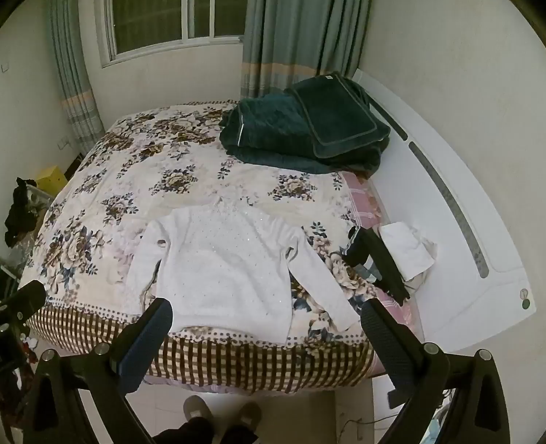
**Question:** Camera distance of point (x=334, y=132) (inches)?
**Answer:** approx. 41.3in

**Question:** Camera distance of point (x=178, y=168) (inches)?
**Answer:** approx. 41.8in

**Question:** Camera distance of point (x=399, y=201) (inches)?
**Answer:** approx. 38.2in

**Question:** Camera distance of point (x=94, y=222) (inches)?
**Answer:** approx. 31.6in

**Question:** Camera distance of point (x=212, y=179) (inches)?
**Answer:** approx. 40.6in

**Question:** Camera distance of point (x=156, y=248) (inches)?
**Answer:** approx. 29.9in

